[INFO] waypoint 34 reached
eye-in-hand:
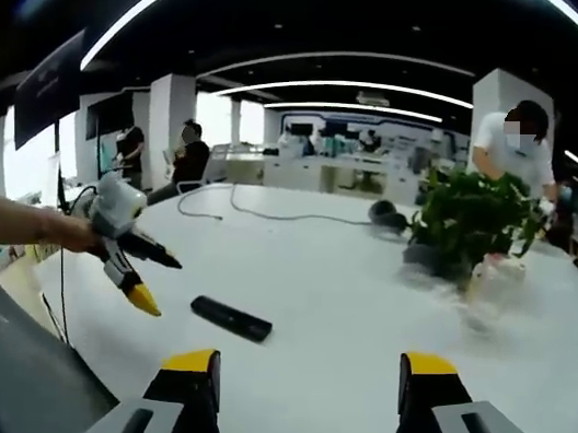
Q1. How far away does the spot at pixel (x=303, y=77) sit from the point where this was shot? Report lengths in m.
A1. 4.29

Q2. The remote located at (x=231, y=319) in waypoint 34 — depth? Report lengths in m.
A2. 0.33

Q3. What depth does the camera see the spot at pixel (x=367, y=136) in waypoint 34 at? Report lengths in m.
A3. 5.34

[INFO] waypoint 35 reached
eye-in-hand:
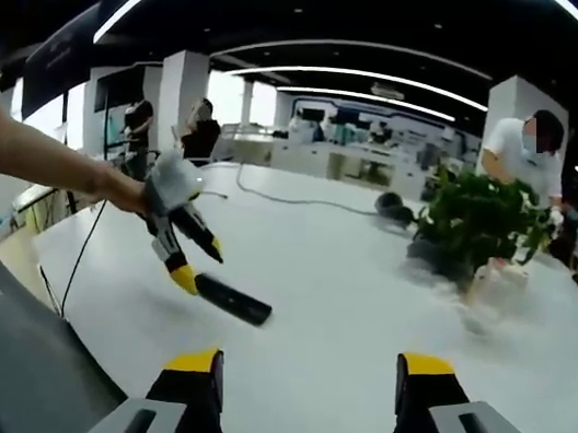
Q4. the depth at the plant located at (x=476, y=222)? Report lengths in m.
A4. 0.38

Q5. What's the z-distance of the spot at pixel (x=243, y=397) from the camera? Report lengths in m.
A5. 0.20

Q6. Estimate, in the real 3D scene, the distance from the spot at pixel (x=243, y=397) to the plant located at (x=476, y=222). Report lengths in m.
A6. 0.54

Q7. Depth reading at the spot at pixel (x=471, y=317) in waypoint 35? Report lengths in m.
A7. 0.30

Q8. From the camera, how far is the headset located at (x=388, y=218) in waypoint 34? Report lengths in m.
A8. 0.65

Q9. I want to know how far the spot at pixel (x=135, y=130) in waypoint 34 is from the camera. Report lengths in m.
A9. 1.99

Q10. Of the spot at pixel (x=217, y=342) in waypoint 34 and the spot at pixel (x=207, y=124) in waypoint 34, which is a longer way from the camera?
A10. spot at pixel (x=207, y=124) in waypoint 34

